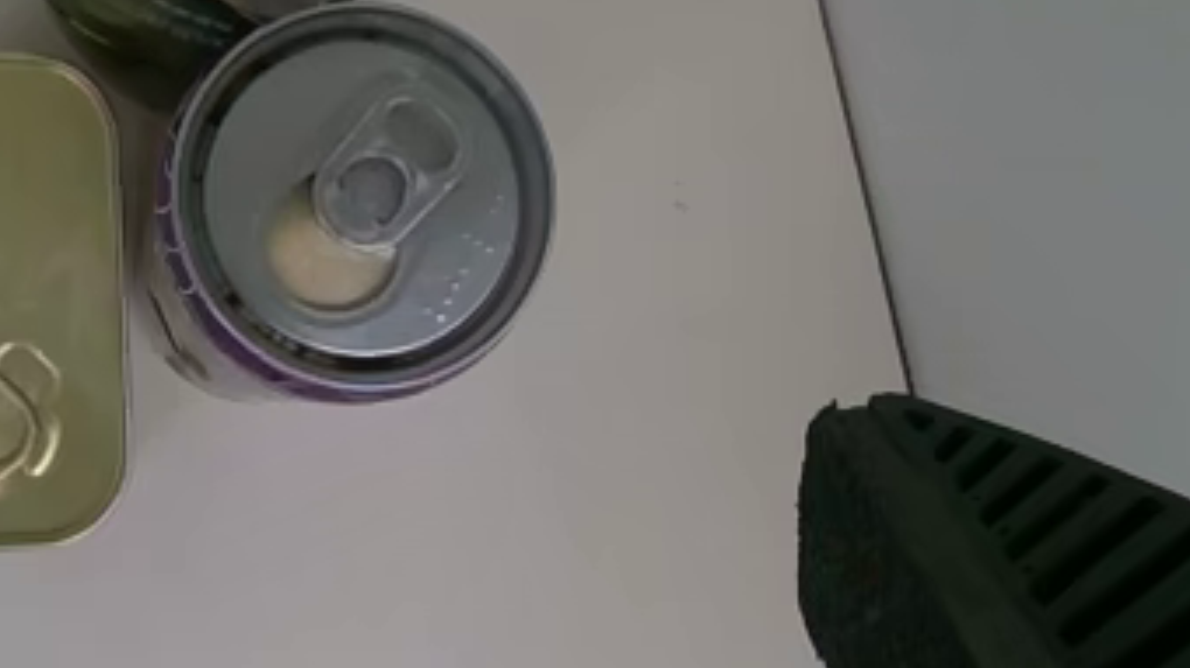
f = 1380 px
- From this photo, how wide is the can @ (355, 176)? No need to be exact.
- About 56 mm.
